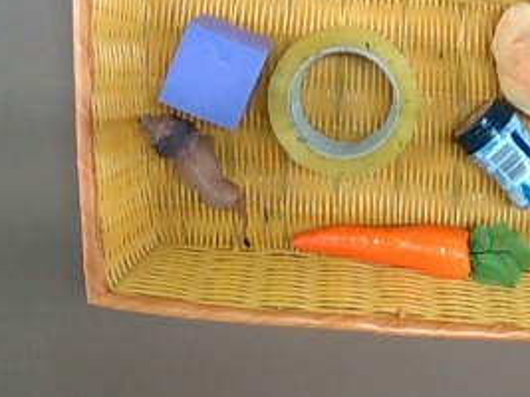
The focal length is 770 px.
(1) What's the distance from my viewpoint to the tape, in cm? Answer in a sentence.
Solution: The tape has a depth from the camera of 57.2 centimetres.
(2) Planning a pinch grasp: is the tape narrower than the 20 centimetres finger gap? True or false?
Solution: True
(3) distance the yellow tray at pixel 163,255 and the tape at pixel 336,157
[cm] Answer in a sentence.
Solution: The estimated distance from the tape at pixel 336,157 to the yellow tray at pixel 163,255 is 16.8 centimetres.
